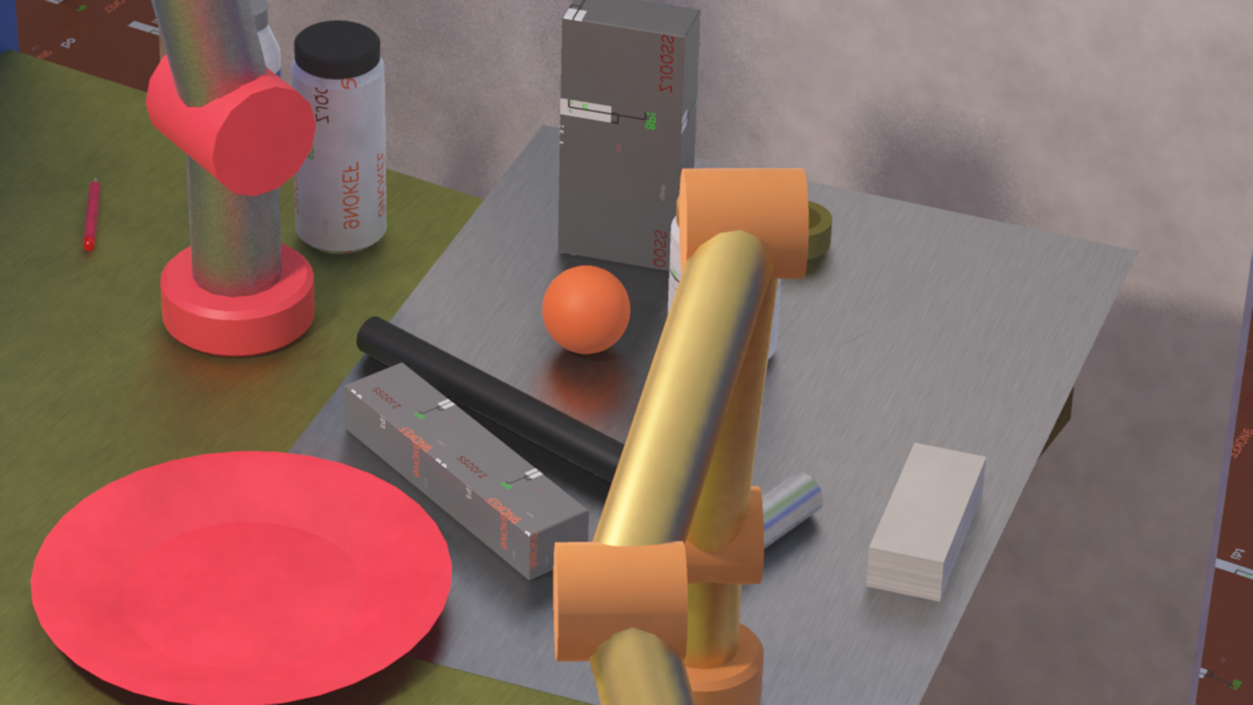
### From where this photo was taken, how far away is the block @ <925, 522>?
Roughly 7.2 feet.

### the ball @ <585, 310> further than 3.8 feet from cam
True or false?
true

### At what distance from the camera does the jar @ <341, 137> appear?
Close to 8.0 feet.

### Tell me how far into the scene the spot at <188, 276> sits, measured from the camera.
Its depth is about 7.8 feet.

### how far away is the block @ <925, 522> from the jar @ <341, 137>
Estimated: 1.6 feet.

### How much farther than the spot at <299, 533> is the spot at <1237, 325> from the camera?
1.5 feet.

